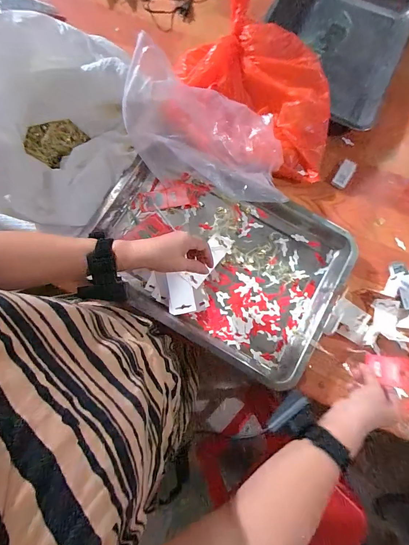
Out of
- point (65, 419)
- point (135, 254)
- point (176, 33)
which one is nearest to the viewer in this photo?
point (65, 419)

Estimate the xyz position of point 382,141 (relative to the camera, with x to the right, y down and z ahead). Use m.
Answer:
(0.415, -0.304, 0.660)

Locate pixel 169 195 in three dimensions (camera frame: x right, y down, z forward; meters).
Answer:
(-0.077, -0.171, 0.633)

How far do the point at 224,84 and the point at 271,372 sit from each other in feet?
1.88

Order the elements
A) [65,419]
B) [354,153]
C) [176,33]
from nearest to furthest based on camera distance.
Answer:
[65,419]
[354,153]
[176,33]

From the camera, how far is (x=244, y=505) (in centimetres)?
33.3

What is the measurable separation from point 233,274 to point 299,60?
44.5cm

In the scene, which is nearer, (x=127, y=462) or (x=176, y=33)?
(x=127, y=462)

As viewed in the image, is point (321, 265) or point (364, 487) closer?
point (321, 265)

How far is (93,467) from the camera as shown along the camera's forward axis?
0.708 ft

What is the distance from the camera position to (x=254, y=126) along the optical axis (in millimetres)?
581

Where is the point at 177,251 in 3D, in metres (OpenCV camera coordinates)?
(-0.040, -0.031, 0.434)

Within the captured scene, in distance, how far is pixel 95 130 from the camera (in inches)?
23.61

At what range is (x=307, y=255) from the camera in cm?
61.7

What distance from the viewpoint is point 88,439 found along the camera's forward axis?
227 millimetres

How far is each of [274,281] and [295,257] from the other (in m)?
0.07

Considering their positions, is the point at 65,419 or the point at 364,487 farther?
the point at 364,487

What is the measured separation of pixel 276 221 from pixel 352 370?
0.32 meters

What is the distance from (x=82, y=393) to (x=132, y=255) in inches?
8.24

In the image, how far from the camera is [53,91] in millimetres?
523

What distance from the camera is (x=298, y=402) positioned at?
0.41 metres

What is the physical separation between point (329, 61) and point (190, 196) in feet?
1.72

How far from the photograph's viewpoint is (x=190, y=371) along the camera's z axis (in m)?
0.68
